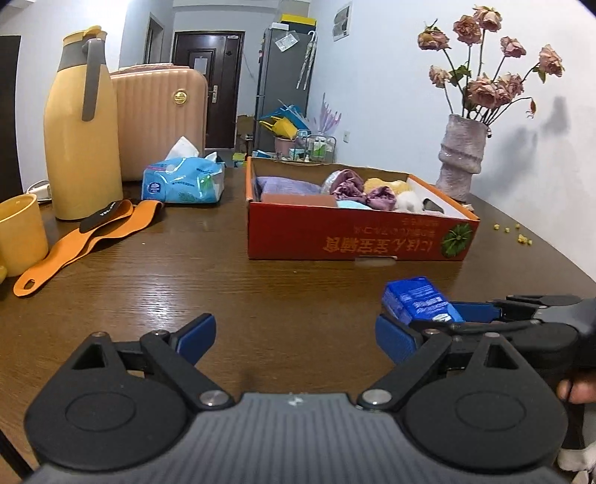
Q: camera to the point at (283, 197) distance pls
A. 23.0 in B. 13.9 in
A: B.
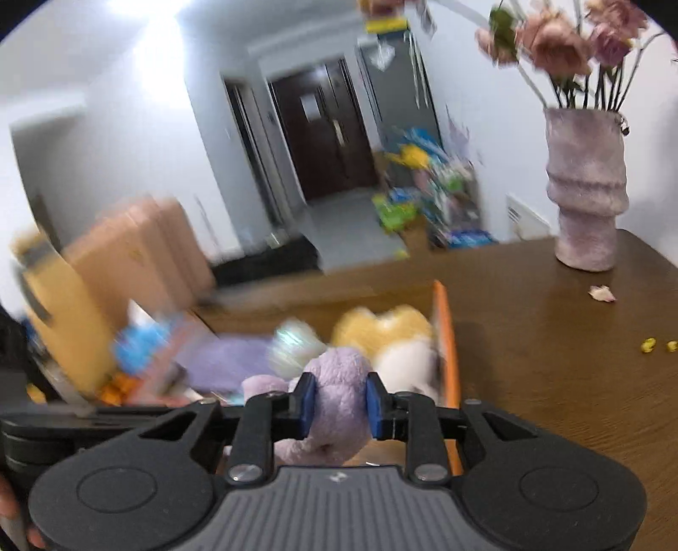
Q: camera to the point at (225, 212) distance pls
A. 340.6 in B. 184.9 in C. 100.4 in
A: C.
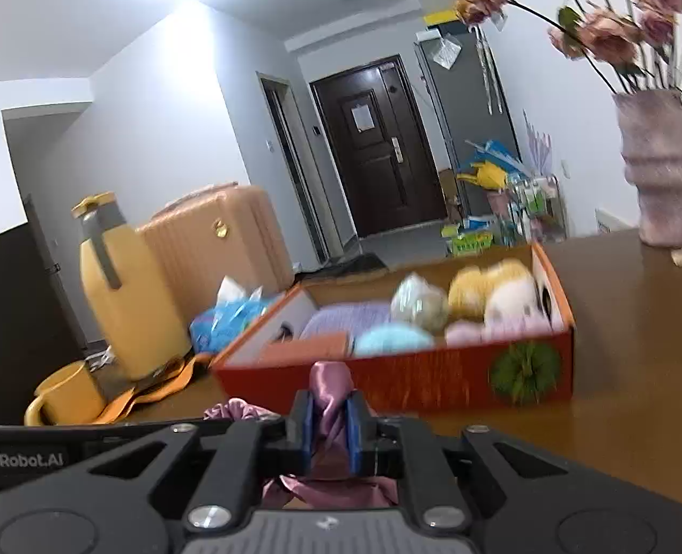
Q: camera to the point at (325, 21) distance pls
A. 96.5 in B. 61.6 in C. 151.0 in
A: C.
